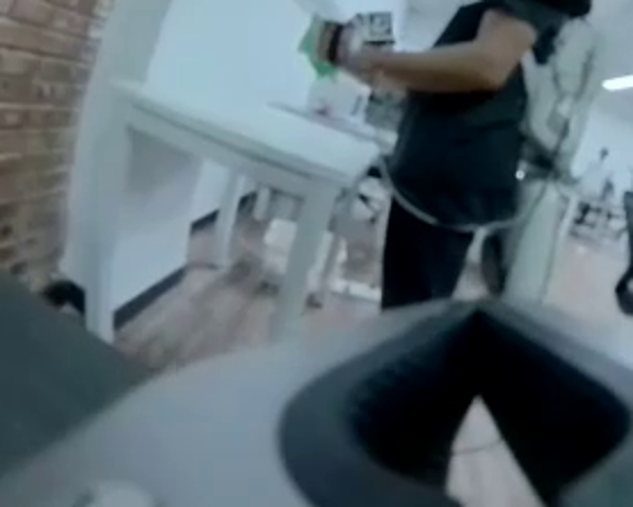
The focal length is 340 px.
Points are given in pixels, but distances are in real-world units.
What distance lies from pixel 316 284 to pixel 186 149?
3.061 ft

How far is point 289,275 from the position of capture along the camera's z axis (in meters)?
0.756

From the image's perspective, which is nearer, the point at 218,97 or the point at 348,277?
the point at 218,97

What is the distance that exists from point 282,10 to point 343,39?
1.332 meters

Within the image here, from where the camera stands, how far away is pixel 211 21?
90.2 centimetres

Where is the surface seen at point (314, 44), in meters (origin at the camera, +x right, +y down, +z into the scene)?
(-0.032, -0.399, 0.620)

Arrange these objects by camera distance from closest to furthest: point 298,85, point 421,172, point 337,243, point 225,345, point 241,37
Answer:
point 421,172
point 241,37
point 225,345
point 337,243
point 298,85

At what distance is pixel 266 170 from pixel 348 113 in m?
1.442

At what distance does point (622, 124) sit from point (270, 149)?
204.05 inches

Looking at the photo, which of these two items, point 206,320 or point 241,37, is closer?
point 241,37

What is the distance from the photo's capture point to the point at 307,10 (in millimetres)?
1823

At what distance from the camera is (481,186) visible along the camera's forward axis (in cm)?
59.8

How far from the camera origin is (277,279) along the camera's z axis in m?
1.612

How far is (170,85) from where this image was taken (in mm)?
913

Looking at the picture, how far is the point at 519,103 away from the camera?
54.0 cm

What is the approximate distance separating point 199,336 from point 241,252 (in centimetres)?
62.1

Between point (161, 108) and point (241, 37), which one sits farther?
point (241, 37)

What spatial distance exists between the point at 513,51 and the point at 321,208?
18.47 inches

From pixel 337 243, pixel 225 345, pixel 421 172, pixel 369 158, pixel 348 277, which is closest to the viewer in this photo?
pixel 421 172

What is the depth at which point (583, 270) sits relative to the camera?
2.856m

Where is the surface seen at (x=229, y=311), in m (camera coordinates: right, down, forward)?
(-0.316, 0.214, 1.394)

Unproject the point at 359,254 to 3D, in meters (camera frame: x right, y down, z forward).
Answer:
(0.261, 0.011, 2.222)

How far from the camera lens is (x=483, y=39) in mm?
468
